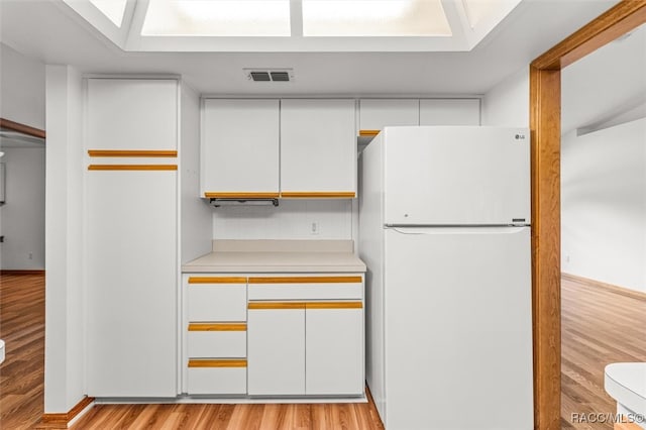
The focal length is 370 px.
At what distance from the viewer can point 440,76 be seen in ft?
7.73

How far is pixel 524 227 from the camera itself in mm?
2037

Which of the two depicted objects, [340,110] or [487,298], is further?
[340,110]

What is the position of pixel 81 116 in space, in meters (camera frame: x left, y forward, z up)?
(1.52, 2.30, 0.62)

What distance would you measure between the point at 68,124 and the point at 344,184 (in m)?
1.80

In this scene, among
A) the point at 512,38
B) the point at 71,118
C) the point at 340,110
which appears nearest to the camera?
the point at 512,38

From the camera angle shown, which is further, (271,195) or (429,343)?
(271,195)

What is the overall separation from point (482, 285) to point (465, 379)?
1.72ft

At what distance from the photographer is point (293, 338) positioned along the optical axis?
2338 millimetres

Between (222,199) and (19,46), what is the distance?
1.42 metres

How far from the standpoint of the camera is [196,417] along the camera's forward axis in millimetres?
2234

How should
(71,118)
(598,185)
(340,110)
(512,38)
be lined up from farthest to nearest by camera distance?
(598,185), (340,110), (71,118), (512,38)

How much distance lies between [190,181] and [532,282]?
7.36 feet

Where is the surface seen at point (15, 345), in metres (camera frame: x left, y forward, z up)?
(2.81, 3.35, -1.19)

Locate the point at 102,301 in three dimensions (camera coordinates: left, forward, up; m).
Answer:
(1.39, 2.31, -0.54)

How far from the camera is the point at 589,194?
19.5 feet

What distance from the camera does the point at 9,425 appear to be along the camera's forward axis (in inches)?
85.1

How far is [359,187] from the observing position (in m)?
2.92

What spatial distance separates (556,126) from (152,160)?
7.91 feet

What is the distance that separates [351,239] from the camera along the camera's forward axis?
9.83 ft

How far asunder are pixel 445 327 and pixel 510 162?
3.21 feet

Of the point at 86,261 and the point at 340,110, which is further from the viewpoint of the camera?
the point at 340,110

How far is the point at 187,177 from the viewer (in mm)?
2461
